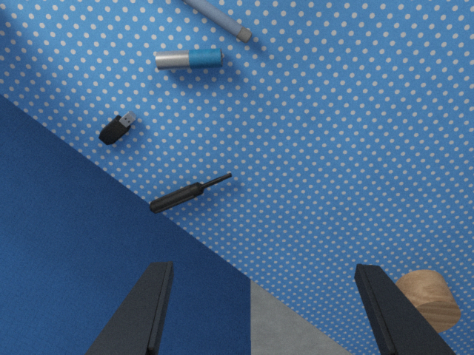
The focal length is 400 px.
to point at the battery how must the gripper move in left right and up down
Answer in a sentence.

It needs 0.047 m left and 0.025 m up.

by how far is the cylinder above or below the gripper axis in the wrist cam image
Answer in a sentence.

Nudge it 0.215 m down.

What two moves in the plane perpendicular to the gripper's axis would put the TCP in line with the pen? Tell me briefly.

Roughly 0.022 m left and 0.053 m up.

Gripper needs to go left or right to reach the plug? Answer in a sentence.

Pretty sure it's left.

Aligning with the point at column 164, row 34. Lateral correction? Vertical correction? Tell me briefly.

0.067 m left and 0.041 m up, roughly.

Find: distance between gripper tips and the screwdriver. Tell me briefly.

0.248 m away.

Could you tell me how far to the left or right the cylinder is from the fingers? Tell me briefly.

Best guess: 0.189 m right.

